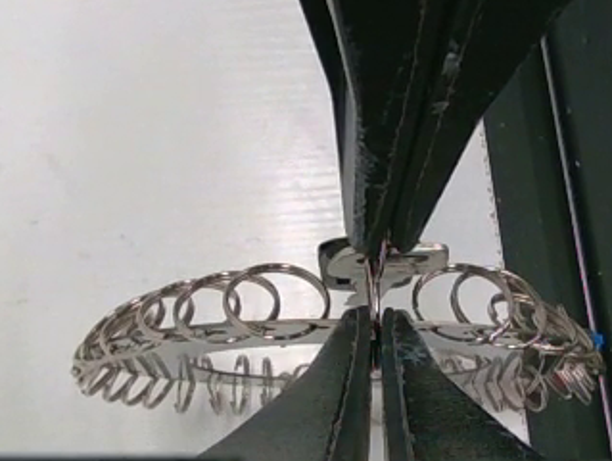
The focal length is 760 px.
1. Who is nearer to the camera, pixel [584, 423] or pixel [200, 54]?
Pixel [584, 423].
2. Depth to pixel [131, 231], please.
About 31.9cm.
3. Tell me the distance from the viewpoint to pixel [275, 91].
About 33.3cm.
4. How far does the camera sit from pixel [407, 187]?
About 12.9cm.
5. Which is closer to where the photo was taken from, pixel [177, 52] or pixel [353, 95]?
Pixel [353, 95].
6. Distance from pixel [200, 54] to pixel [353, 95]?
About 24.4cm.
